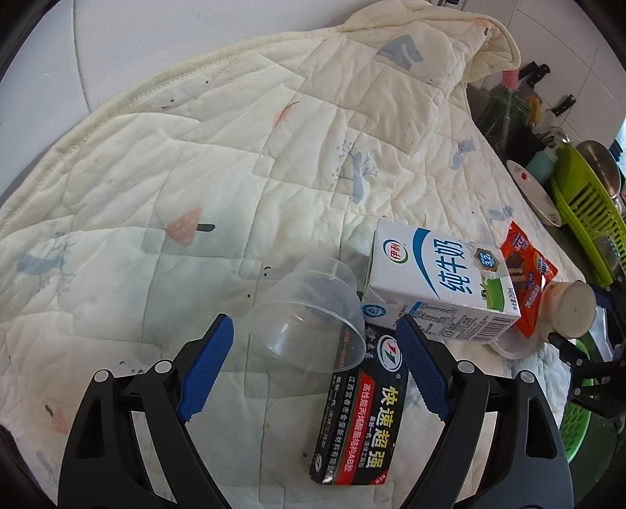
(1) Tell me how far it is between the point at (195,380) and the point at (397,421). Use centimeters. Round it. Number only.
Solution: 12
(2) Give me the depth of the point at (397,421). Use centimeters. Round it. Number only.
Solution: 11
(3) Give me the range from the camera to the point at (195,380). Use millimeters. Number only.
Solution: 68
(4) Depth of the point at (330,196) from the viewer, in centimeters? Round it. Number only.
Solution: 20
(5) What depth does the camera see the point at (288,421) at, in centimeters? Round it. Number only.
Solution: 12
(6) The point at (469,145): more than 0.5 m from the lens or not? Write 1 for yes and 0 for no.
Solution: 0
